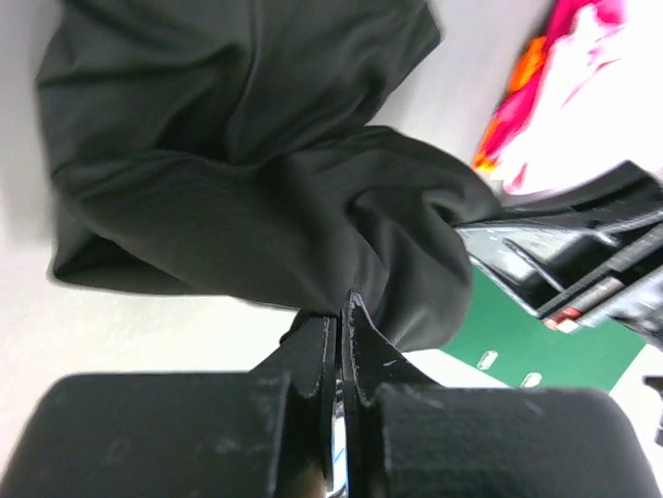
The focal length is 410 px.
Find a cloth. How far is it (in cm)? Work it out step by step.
Pixel: (218, 166)
Edge pixels: (51, 174), (474, 174)
Size in the image = 474 − 51 = 423 px
Real size ≈ 23.3 cm
Depth = focal length × real size ÷ size in the image = 410 × 23.3 ÷ 423 = 22.6 cm
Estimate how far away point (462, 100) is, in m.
0.426
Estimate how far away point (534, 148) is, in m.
0.490
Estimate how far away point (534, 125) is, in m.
0.476
